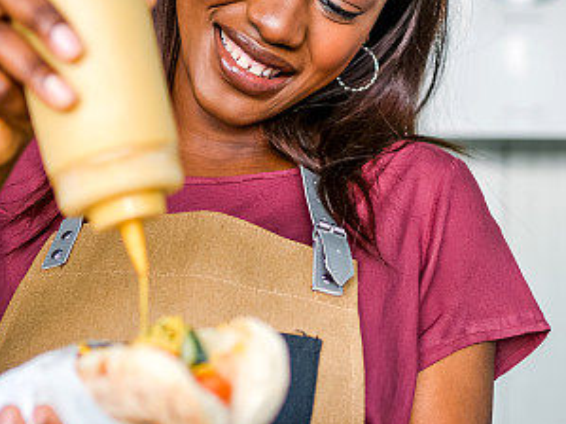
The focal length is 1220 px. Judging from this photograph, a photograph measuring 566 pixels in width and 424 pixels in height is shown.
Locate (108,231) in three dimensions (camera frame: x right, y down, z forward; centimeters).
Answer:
(-19, 2, 133)

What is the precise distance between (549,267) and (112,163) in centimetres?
227

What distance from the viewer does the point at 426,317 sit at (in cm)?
124

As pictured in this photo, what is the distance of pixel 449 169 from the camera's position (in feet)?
4.33

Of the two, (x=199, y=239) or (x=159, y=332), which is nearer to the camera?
(x=159, y=332)

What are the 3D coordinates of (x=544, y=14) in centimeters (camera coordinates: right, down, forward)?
(58, -44, 270)

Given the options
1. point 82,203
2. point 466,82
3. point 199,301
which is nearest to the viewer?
point 82,203

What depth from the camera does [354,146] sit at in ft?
4.40

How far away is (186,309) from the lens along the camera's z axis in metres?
1.25

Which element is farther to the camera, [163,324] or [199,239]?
[199,239]

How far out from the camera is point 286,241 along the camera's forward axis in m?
1.28

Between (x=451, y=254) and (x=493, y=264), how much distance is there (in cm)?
4

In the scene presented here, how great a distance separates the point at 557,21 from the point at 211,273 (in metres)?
1.67

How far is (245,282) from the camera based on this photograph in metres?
1.25

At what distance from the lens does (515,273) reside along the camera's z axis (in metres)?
1.26

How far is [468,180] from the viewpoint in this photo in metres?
1.33

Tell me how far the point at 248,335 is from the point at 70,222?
17.4 inches

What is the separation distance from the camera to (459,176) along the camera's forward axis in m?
1.32

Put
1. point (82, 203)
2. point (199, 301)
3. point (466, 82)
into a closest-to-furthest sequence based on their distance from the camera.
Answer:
point (82, 203)
point (199, 301)
point (466, 82)

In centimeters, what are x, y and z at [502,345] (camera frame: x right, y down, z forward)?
(22, 14, 127)

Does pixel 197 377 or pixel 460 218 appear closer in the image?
pixel 197 377

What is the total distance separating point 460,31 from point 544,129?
0.98ft

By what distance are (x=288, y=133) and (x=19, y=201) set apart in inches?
12.1
